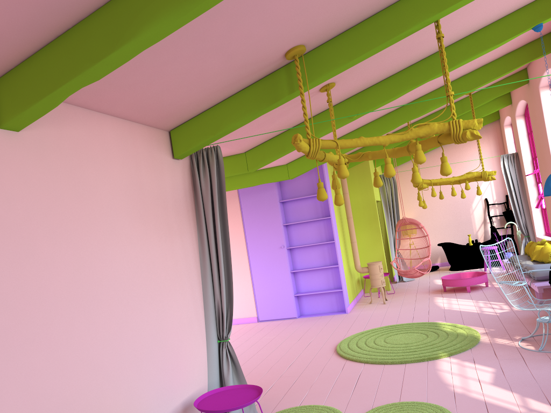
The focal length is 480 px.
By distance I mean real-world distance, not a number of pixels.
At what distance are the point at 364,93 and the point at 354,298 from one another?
16.8 feet

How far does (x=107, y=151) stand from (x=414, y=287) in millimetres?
8646

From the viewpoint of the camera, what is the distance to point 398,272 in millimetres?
10283

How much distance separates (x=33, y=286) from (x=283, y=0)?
97.5 inches

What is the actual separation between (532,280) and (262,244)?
4837 millimetres

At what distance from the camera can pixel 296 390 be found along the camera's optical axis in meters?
5.31

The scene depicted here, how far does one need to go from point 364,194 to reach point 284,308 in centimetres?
343

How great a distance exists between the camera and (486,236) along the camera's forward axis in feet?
43.8

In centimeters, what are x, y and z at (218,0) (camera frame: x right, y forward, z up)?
(-30, 251, 111)

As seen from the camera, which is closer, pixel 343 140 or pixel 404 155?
pixel 343 140

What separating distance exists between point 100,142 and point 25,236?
1.08 m

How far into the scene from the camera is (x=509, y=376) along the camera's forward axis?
4.75m

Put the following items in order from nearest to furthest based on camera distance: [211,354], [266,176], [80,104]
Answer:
[80,104] < [211,354] < [266,176]

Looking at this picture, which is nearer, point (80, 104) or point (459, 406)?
point (80, 104)

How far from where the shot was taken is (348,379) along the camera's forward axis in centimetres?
539

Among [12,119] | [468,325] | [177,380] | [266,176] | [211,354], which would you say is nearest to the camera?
[12,119]

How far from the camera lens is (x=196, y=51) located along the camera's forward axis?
11.4ft

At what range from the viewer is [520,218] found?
37.1 feet

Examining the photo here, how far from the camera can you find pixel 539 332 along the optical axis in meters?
6.02

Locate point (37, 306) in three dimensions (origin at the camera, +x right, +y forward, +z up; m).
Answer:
(-1.44, 2.90, -0.58)

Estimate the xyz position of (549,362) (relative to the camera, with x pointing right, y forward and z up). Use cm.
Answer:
(285, 495, -156)

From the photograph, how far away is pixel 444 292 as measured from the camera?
9756mm
